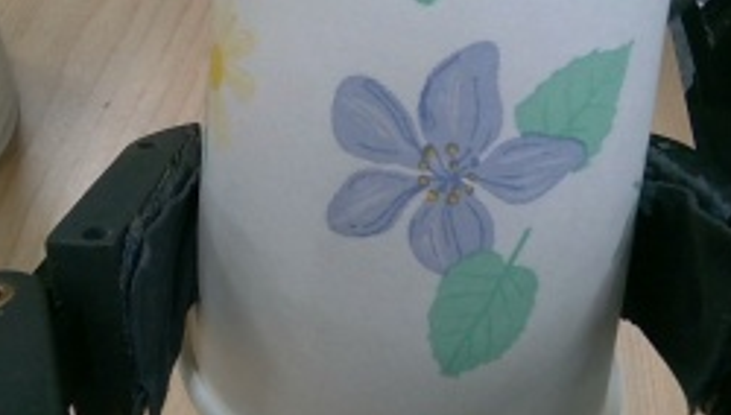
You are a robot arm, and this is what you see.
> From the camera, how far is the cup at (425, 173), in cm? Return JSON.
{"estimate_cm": 6.7}
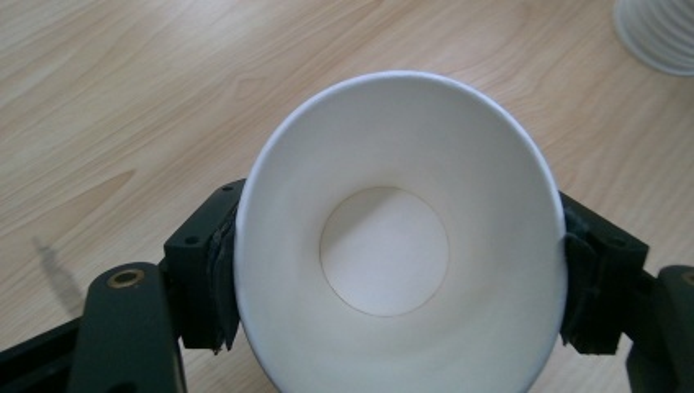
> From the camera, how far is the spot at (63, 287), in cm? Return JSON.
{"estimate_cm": 15.9}
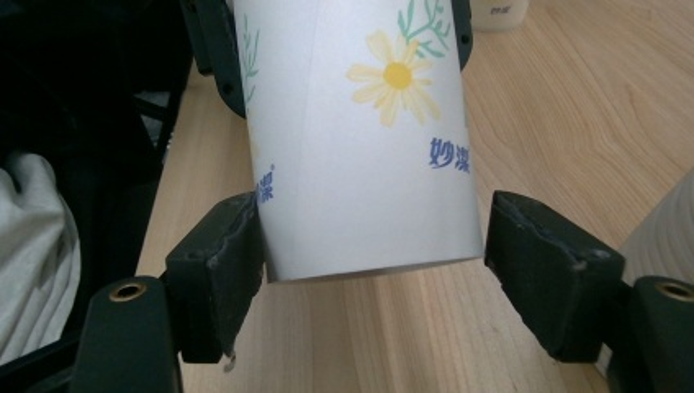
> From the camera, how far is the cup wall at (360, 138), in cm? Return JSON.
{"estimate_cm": 7.7}
